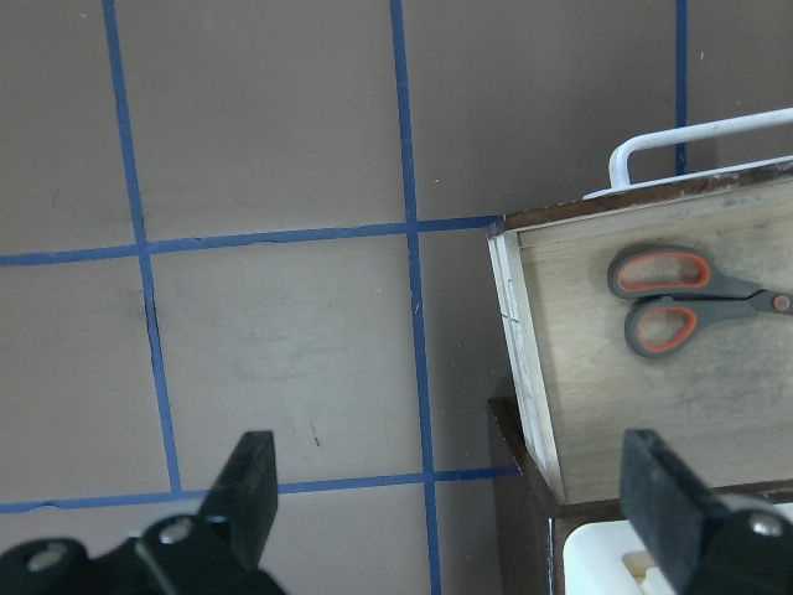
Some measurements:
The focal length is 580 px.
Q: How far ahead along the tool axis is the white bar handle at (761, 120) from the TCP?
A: About 24.1 cm.
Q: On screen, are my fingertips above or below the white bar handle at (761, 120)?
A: Below.
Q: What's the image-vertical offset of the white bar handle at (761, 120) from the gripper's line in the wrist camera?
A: Up 10.5 cm.
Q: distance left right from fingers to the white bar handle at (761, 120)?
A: Right 21.0 cm.
